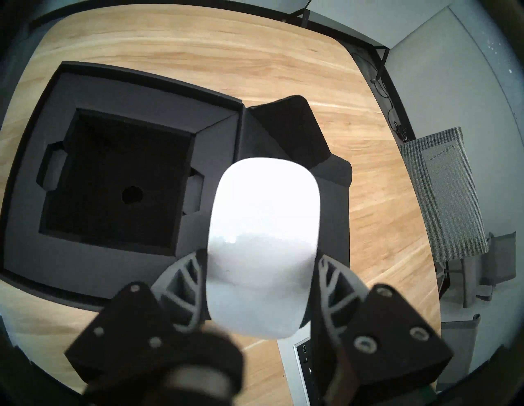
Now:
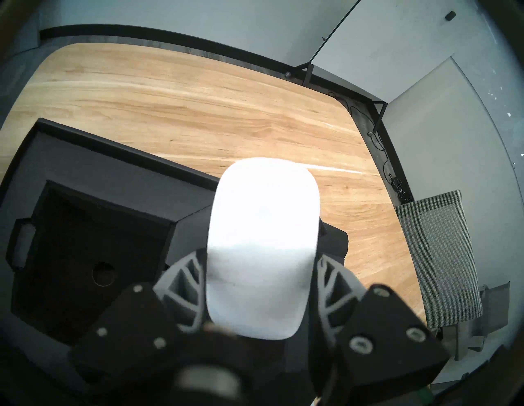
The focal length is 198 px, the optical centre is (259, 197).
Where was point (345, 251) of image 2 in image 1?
[348, 181]
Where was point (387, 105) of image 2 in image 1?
[389, 50]
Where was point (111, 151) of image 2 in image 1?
[133, 78]
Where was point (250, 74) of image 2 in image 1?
[245, 18]
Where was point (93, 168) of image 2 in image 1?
[118, 94]
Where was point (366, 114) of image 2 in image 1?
[369, 60]
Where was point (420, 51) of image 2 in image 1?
out of view
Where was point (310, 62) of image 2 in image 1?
[306, 8]
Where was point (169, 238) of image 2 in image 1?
[191, 147]
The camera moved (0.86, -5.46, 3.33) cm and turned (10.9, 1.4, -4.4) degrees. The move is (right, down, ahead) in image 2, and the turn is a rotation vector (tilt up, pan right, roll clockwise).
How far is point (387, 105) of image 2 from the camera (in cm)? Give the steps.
In image 1: (389, 50)
Lens distortion: too large to triangulate
Estimated depth ≈ 215.3 cm
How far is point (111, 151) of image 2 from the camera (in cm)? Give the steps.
In image 1: (133, 78)
Lens distortion: too large to triangulate
Estimated depth ≈ 16.7 cm
